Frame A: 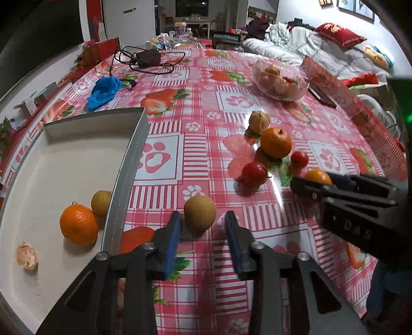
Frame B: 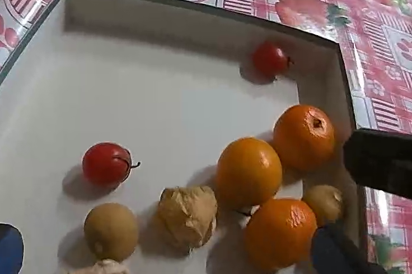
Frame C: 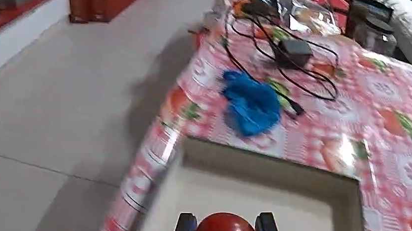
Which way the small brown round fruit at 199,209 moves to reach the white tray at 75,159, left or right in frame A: left.
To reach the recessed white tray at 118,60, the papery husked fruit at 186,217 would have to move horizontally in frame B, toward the left.
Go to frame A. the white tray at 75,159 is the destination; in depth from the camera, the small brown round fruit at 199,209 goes farther
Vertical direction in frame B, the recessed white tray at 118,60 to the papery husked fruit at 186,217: down.
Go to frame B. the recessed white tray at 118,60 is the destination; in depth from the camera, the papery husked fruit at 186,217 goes farther
